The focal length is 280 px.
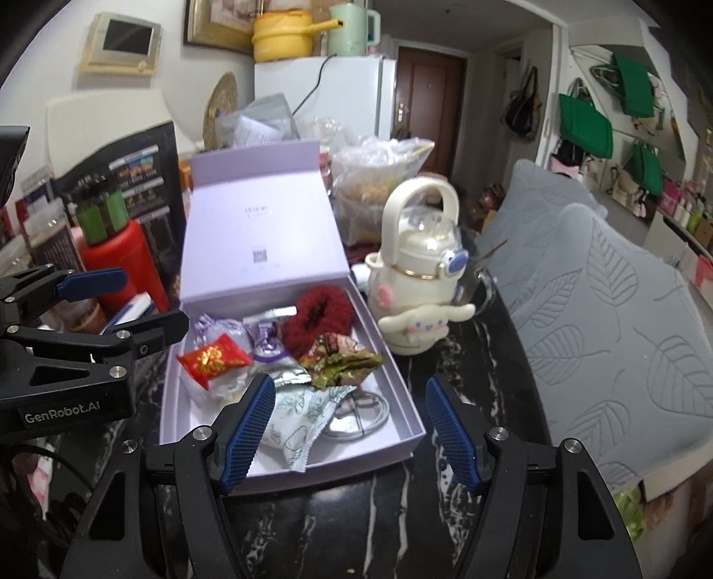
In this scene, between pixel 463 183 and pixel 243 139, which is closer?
pixel 243 139

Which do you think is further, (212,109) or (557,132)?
(557,132)

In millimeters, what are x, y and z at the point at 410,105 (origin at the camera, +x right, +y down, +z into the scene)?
(783, -2626, 2871)

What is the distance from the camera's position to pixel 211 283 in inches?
12.22

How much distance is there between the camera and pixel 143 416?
0.756ft

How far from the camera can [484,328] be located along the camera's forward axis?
0.37m

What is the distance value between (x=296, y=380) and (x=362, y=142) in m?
0.41

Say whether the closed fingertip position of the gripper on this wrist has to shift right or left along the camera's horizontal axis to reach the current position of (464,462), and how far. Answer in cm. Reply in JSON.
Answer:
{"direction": "right", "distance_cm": 3.5}

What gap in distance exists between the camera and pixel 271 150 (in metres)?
0.38

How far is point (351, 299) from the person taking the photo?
34.2 cm

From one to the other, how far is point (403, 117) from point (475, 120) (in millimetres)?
972

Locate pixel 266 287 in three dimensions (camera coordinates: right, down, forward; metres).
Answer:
(-0.102, -0.021, 0.321)

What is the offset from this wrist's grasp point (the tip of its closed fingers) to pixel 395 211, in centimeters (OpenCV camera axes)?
(3.6, -11.5, 9.1)

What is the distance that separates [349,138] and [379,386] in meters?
0.67

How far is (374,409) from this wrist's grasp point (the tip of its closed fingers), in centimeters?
15.6

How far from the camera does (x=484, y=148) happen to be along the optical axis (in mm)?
2416

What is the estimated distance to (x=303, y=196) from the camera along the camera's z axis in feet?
1.29

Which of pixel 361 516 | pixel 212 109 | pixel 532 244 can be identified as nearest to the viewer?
pixel 361 516

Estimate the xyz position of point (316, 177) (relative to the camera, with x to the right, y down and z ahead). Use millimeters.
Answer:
(-57, -209, 419)

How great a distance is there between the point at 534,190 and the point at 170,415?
38.04 inches

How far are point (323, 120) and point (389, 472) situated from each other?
0.76 meters

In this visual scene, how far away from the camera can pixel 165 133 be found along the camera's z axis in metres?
0.28

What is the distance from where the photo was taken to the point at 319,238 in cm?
36.2

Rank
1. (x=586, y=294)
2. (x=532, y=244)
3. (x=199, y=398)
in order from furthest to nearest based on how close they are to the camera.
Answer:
(x=532, y=244) > (x=586, y=294) > (x=199, y=398)

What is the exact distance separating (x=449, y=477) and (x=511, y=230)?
2.472 feet

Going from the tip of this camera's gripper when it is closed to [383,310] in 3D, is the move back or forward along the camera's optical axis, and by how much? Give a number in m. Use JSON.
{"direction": "forward", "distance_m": 0.145}
